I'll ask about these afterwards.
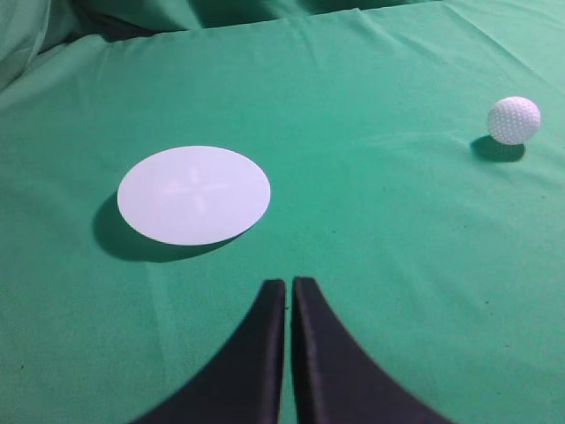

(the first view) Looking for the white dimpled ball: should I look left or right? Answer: Right.
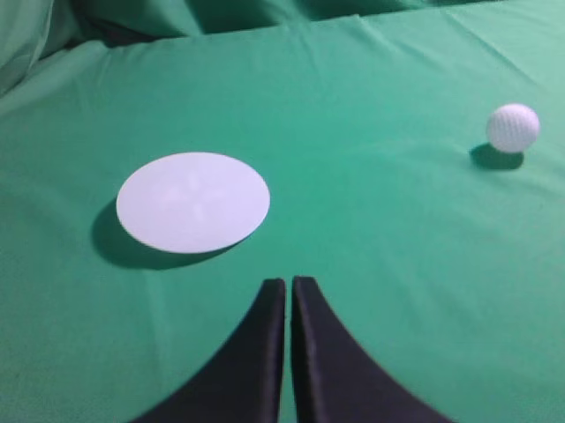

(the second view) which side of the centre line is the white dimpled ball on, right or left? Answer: Right.
